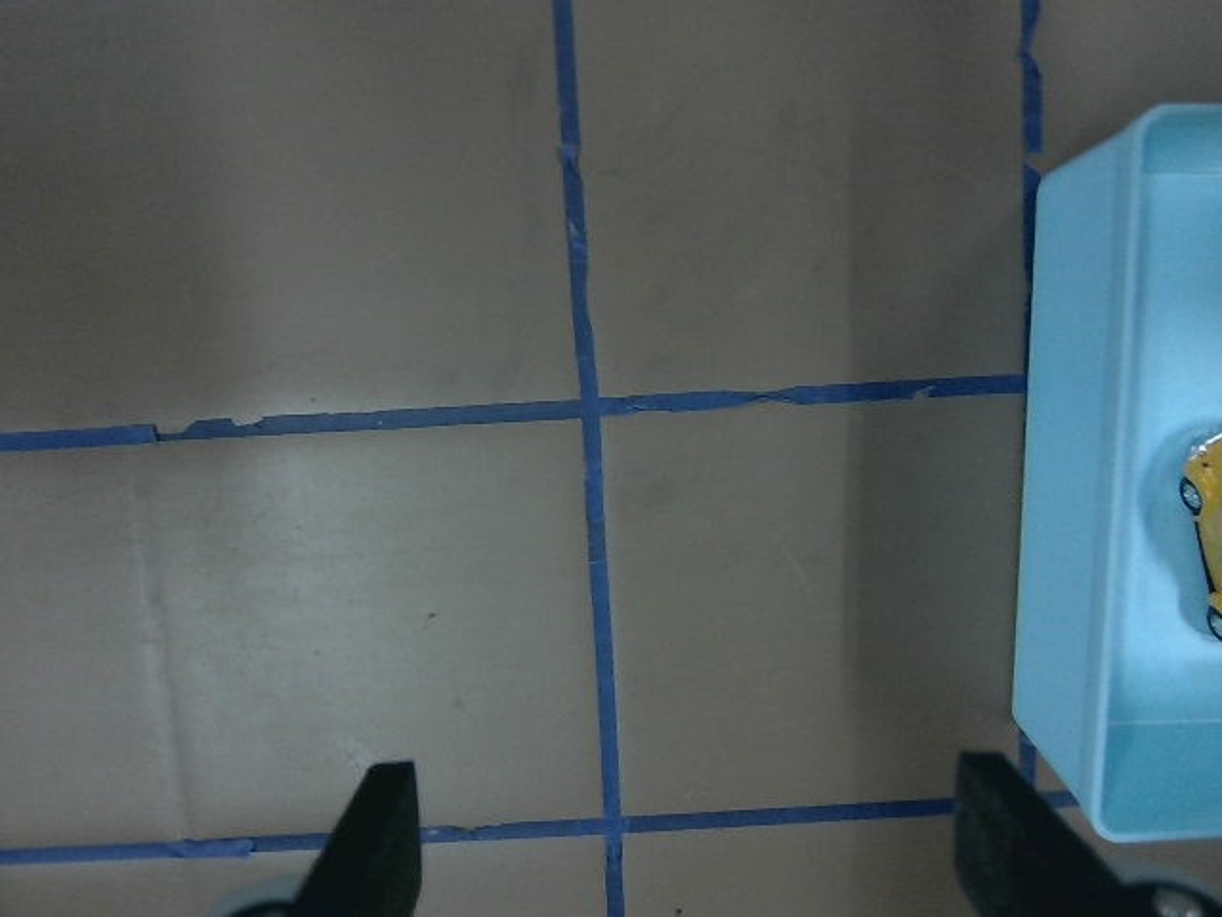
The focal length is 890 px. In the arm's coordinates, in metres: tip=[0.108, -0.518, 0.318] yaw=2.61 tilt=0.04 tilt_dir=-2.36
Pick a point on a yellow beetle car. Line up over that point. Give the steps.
Yellow beetle car: at (1194, 491)
Where the gripper would land: (633, 522)
Error right in the image ≈ 0.300 m
Error up in the image ≈ 0.009 m
Image right, in the arm's axes = (cos(yaw), sin(yaw)) = (cos(2.61), sin(2.61)) = (-0.862, 0.507)
Image up, in the arm's axes = (-sin(yaw), cos(yaw)) = (-0.507, -0.862)
Move = error right * image right + error up * image up = 0.300 * (-0.862, 0.507) + 0.009 * (-0.507, -0.862) = (-0.263, 0.144) m
Goal = tip + move = (0.108, -0.518) + (-0.263, 0.144) = (-0.155, -0.374) m
Length of the move = sqrt((-0.263)^2 + 0.144^2) = 0.300 m
Already lined up (within 0.02 m)? 0.300 >= 0.02, so no
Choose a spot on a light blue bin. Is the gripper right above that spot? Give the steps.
Light blue bin: at (1110, 262)
Where the gripper would land: (633, 522)
Error right in the image ≈ 0.207 m
Error up in the image ≈ 0.120 m
Image right, in the arm's axes = (cos(yaw), sin(yaw)) = (cos(2.61), sin(2.61)) = (-0.862, 0.507)
Image up, in the arm's axes = (-sin(yaw), cos(yaw)) = (-0.507, -0.862)
Move = error right * image right + error up * image up = 0.207 * (-0.862, 0.507) + 0.120 * (-0.507, -0.862) = (-0.239, 0.002) m
Goal = tip + move = (0.108, -0.518) + (-0.239, 0.002) = (-0.131, -0.516) m
Length of the move = sqrt((-0.239)^2 + 0.002^2) = 0.239 m
Lined up (within 0.02 m)? 0.239 >= 0.02, so no
